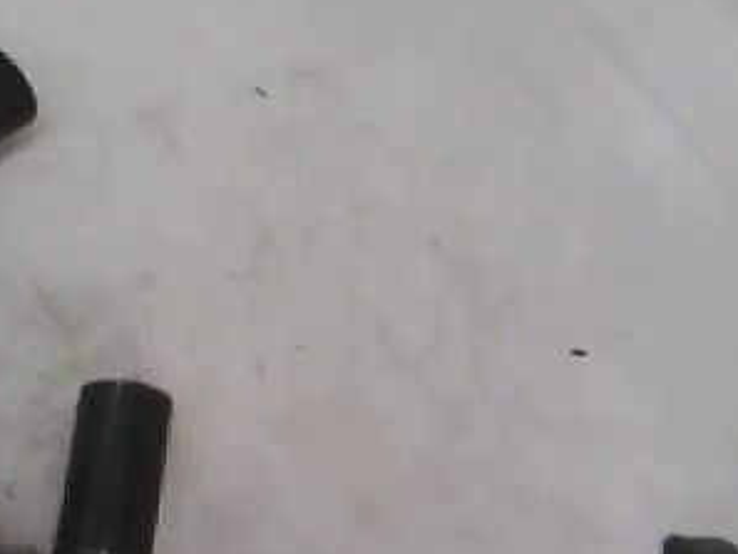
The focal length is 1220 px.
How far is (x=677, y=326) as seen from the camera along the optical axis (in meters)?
0.316

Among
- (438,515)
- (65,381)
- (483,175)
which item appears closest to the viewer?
(65,381)

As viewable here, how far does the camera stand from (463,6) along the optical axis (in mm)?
315

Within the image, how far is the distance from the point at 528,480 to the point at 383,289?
0.177 feet

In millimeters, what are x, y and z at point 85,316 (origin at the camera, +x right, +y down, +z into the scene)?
(-55, 8, 237)

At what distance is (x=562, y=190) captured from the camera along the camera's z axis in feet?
1.023

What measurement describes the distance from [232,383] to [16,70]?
0.243 ft

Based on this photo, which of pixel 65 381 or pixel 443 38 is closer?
pixel 65 381

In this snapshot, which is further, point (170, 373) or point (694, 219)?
point (694, 219)

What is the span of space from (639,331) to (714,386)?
0.026m

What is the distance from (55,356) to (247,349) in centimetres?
4.0

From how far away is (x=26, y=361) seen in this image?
22.8 centimetres

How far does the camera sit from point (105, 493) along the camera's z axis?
214mm

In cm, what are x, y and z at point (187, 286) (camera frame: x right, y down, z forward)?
(-3.7, 0.2, 25.0)

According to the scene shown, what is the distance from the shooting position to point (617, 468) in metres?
0.291

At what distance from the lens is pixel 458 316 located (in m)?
0.283

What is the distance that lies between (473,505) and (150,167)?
0.101 m

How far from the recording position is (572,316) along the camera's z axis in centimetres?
29.9

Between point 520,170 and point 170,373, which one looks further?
point 520,170

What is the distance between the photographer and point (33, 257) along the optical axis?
0.236 meters

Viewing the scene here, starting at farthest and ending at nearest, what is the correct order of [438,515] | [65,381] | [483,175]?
[483,175] > [438,515] > [65,381]

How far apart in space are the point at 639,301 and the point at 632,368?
0.019 meters

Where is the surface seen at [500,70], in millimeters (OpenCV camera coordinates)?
(34, -53, 314)
